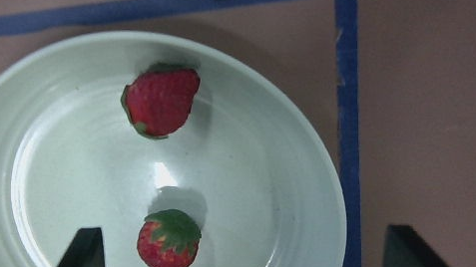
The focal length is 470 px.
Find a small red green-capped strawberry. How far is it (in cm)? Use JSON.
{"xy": [169, 237], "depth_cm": 22.4}
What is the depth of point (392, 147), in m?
0.229
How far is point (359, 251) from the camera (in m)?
0.249
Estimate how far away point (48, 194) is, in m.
0.245
